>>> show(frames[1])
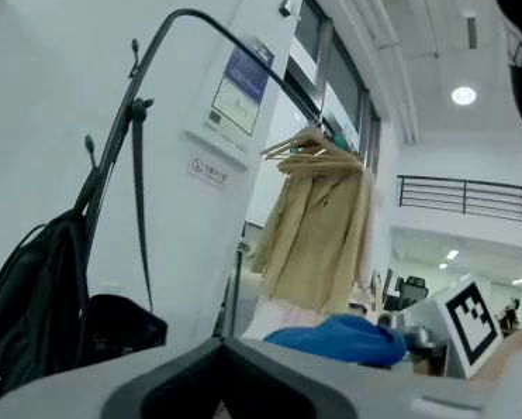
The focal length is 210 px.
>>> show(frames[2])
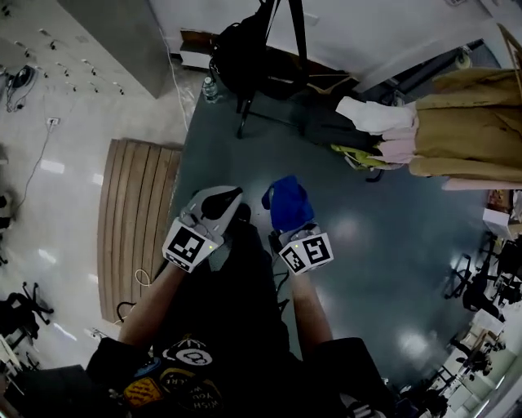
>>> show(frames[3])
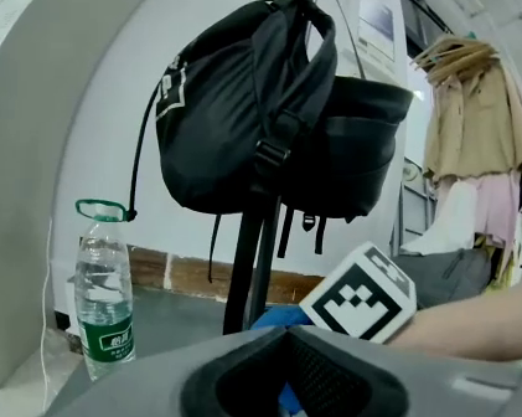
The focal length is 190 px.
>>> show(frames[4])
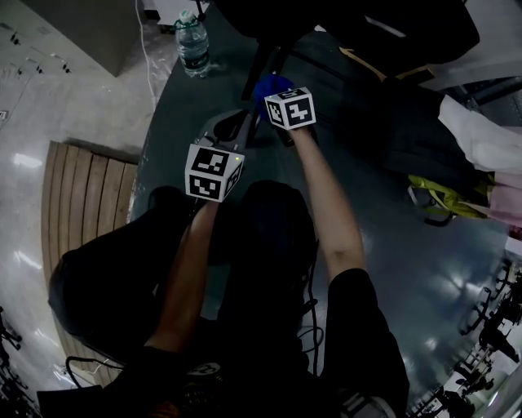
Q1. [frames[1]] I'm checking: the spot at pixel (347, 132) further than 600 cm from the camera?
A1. no

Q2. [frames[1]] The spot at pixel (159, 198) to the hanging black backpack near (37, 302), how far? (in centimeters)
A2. 69.1 cm

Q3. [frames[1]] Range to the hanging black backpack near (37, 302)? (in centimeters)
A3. 22.6 cm

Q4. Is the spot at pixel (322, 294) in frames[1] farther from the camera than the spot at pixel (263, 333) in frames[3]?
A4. yes

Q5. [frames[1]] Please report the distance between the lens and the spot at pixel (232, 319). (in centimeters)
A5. 137.6 cm

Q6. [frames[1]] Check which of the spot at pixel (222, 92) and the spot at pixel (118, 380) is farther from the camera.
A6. the spot at pixel (222, 92)

